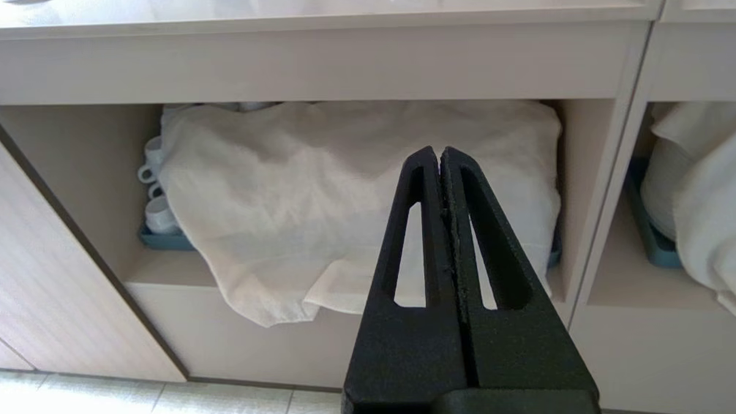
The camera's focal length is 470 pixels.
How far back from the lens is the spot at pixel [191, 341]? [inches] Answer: Estimated at 40.9 inches.
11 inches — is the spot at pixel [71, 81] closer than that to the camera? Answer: no
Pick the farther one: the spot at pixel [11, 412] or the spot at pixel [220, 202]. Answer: Farther: the spot at pixel [11, 412]
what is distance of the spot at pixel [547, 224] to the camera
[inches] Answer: Close to 29.7 inches.
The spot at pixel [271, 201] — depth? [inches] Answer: Looks like 32.9 inches.
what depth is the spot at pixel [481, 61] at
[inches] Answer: Maybe 19.3 inches.
